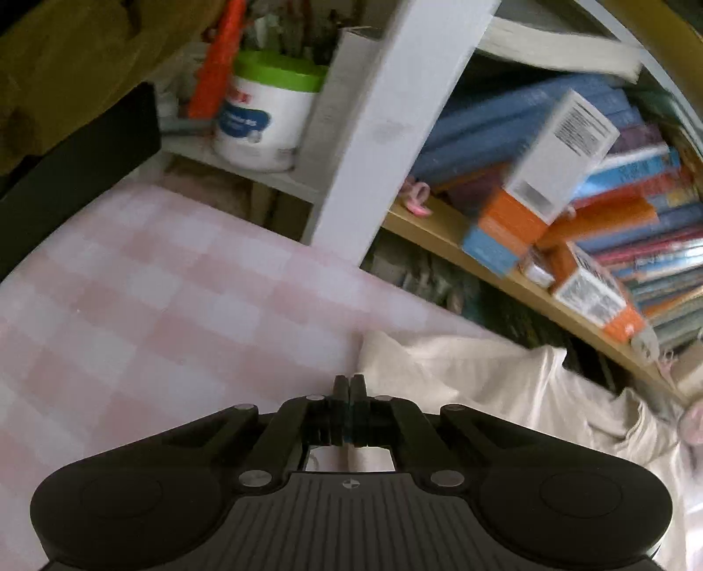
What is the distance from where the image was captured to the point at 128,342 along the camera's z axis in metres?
0.134

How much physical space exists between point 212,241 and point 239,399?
11.0 centimetres

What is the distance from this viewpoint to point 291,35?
26.0 cm

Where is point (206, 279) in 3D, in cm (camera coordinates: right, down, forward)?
(-8.5, -1.2, 17.8)

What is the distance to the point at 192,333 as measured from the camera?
0.153 meters

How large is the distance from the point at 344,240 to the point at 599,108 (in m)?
0.256

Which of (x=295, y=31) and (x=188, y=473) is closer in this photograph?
(x=188, y=473)

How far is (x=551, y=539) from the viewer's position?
0.116ft

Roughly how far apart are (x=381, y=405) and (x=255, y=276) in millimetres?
125

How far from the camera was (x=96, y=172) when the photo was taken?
6.73 inches

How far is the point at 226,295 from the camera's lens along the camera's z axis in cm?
17.6

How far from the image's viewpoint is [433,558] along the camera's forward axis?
0.037 meters

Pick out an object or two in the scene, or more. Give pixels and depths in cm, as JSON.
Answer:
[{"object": "pink checked fabric sheet", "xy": [154, 308], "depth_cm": 15.1}]

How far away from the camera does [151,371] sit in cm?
13.0

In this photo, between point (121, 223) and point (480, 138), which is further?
point (480, 138)

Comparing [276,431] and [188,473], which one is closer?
[188,473]

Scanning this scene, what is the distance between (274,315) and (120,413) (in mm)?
100

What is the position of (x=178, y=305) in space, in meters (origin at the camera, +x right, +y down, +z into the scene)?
(-0.094, 0.003, 0.159)
